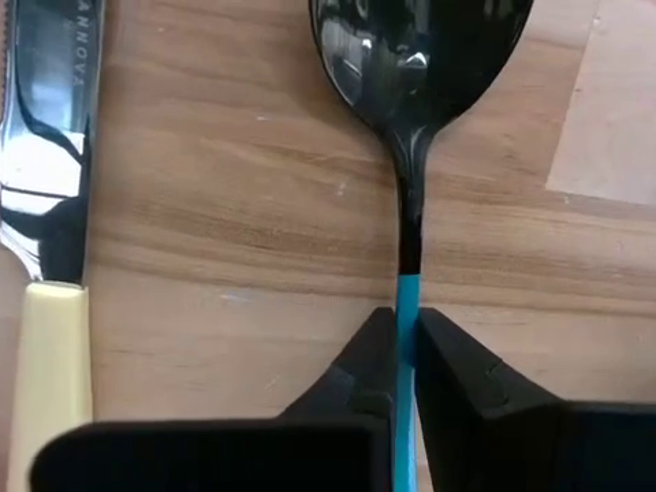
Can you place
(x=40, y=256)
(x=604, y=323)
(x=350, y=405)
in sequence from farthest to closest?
1. (x=604, y=323)
2. (x=40, y=256)
3. (x=350, y=405)

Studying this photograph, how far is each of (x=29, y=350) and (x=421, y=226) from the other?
0.08 metres

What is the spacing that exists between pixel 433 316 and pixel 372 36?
5.8 centimetres

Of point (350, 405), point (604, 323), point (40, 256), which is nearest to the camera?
point (350, 405)

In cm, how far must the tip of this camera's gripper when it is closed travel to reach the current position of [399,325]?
1.4

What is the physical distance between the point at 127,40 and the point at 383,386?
71mm

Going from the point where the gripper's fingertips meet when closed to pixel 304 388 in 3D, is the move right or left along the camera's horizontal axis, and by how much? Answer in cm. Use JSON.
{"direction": "left", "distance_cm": 2.4}

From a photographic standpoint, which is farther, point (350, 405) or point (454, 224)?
point (454, 224)

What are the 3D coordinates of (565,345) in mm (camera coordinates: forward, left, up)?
(111, -62, -26)

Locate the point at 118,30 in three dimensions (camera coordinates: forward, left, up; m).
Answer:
(0.077, 0.035, 0.036)

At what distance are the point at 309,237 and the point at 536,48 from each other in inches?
2.42

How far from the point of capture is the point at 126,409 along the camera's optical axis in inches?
3.83

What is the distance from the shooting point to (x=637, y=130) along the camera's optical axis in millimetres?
98

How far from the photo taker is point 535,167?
0.316ft

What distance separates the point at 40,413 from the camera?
0.09 m

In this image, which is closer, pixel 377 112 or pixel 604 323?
pixel 377 112

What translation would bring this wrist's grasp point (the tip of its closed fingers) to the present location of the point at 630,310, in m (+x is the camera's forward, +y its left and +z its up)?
(0.004, -0.062, 0.002)

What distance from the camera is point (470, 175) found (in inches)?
3.72

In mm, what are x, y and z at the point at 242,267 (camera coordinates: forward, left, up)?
(92, 17, -4)

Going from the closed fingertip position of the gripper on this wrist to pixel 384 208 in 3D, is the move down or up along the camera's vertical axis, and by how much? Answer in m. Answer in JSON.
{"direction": "up", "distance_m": 0.027}

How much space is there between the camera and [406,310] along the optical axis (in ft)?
0.32

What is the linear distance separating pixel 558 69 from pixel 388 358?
7.1 cm

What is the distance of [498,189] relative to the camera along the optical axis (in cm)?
9.6

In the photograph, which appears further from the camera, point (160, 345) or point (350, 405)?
point (160, 345)

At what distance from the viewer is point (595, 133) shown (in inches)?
3.79

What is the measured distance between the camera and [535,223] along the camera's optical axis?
0.329 feet
